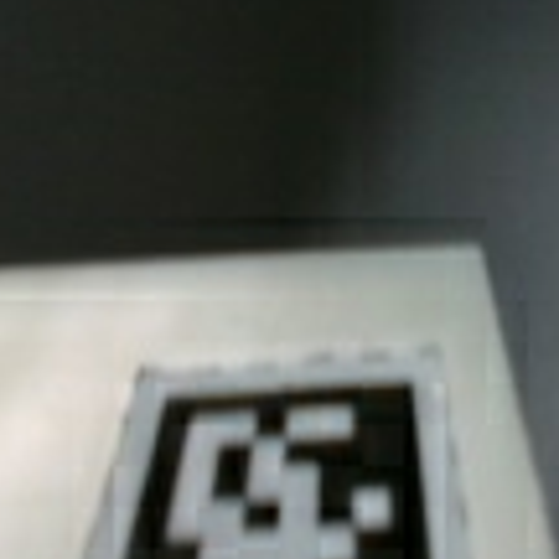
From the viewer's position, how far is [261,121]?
117mm

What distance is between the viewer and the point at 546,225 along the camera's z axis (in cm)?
11.7

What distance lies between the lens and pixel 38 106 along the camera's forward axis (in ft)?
0.389

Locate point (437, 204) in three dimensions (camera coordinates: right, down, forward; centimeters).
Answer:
(2.3, -0.6, 11.7)

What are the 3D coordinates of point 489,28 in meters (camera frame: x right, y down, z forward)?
(0.029, -0.020, 0.111)

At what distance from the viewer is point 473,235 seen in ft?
0.385

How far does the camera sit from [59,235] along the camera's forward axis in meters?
0.123

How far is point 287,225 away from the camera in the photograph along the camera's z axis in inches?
4.72

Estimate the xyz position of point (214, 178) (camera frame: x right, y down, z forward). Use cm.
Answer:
(-0.9, -0.8, 11.9)

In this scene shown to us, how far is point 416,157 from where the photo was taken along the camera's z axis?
0.380 ft

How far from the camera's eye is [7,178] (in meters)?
0.121

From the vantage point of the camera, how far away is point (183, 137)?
11.8cm
